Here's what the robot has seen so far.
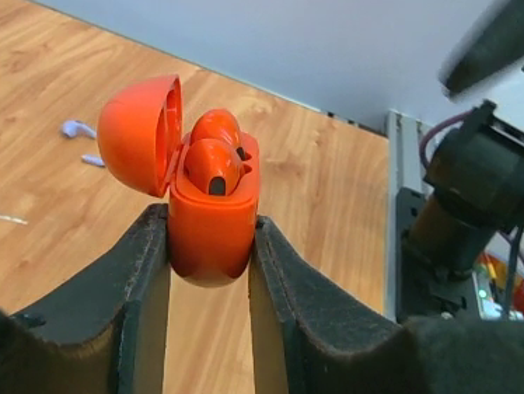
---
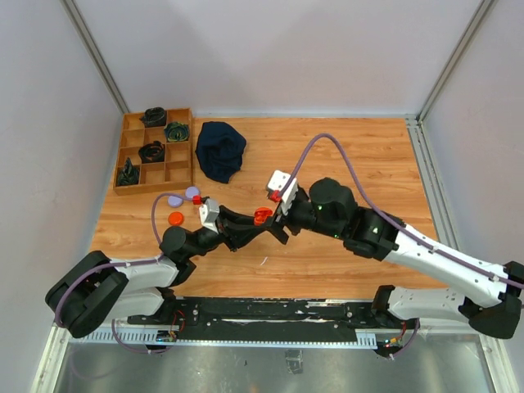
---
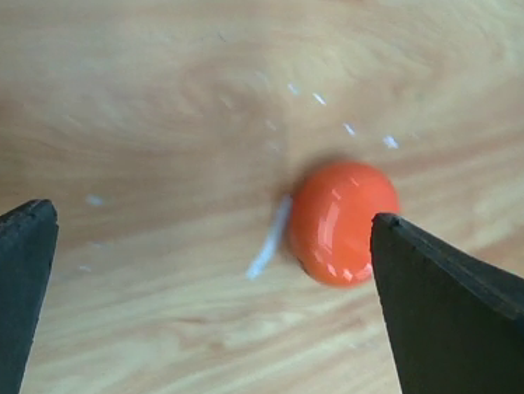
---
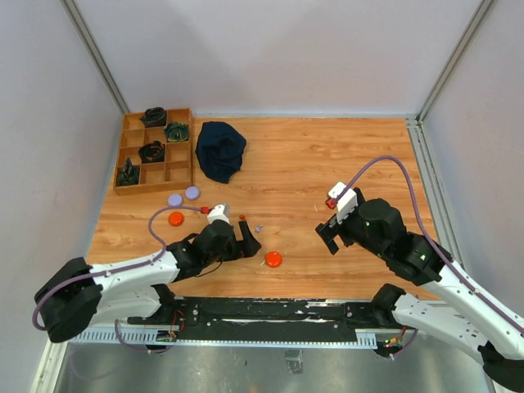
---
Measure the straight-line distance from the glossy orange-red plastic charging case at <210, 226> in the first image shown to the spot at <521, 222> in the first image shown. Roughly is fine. It comes to 0.39 m.
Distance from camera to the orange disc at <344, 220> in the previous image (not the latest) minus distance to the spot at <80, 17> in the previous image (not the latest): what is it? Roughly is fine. Just about 0.05 m.
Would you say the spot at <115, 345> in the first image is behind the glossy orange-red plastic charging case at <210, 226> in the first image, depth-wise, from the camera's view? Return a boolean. false
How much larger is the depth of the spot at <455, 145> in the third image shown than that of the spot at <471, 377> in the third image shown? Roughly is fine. The spot at <455, 145> in the third image shown is farther by 0.18 m.
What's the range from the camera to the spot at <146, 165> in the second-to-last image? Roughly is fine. Somewhere near 0.17 m.
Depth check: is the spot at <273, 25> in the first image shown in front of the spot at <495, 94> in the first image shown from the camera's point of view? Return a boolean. false
